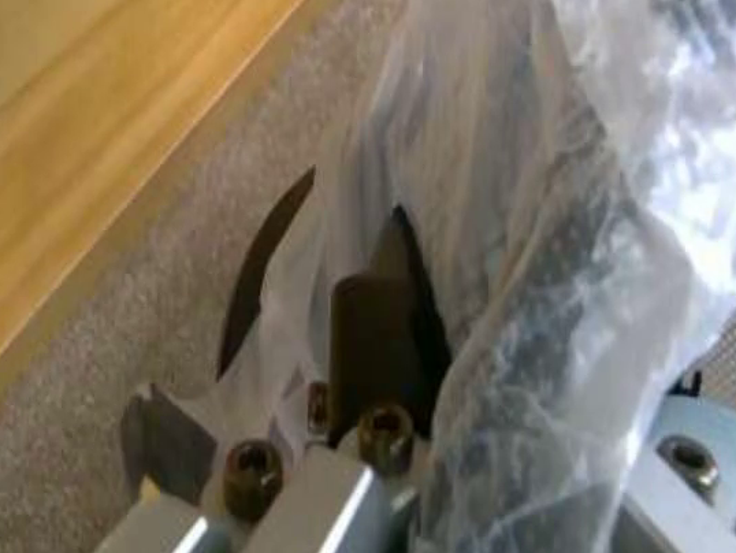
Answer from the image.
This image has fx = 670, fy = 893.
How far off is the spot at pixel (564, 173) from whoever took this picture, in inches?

3.6 inches

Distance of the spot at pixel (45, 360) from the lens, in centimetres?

37.4 centimetres

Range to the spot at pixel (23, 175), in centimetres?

30.2 centimetres

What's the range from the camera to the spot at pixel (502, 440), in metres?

0.090 metres

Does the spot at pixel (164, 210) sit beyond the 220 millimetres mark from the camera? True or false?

true

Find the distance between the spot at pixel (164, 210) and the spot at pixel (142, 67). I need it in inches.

3.8 inches

